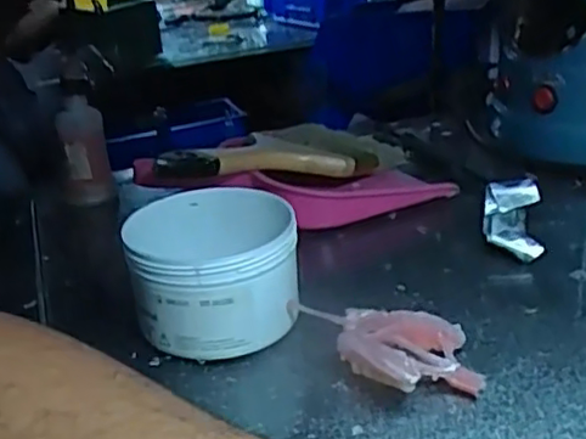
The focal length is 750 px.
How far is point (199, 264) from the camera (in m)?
0.374
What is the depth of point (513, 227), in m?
0.459
